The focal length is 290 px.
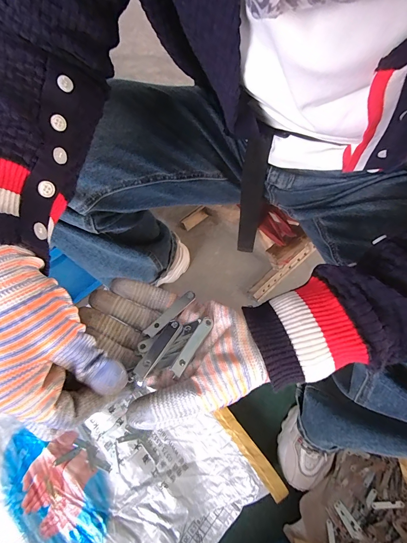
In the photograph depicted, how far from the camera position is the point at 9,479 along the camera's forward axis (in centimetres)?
55.3

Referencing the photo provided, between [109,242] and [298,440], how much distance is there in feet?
1.615

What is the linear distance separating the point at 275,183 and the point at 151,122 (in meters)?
0.173

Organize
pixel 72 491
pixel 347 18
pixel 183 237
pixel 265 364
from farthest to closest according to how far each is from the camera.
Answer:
1. pixel 183 237
2. pixel 72 491
3. pixel 265 364
4. pixel 347 18

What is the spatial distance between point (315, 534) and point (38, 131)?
0.749 meters

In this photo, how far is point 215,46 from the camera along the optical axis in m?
0.197

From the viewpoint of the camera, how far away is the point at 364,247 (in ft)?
1.139

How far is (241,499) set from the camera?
544 millimetres

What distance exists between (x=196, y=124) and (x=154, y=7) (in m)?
0.166

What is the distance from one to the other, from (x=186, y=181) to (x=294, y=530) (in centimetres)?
63.7

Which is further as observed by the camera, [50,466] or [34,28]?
[50,466]

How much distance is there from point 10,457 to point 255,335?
623 mm

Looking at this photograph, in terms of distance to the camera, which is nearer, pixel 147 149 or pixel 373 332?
pixel 373 332

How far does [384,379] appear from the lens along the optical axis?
277 mm

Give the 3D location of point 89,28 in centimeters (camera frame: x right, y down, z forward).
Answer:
(-8.4, -18.0, 21.8)

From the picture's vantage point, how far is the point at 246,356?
203mm

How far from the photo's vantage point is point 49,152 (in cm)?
20.9

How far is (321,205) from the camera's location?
0.408 metres

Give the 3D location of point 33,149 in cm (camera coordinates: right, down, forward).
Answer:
(-11.5, -8.3, 20.0)

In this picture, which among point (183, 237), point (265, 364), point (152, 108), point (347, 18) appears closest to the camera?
point (347, 18)

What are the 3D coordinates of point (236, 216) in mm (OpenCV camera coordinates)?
(75, -124, 665)

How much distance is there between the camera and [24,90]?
213 mm

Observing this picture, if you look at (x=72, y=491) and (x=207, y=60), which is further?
(x=72, y=491)
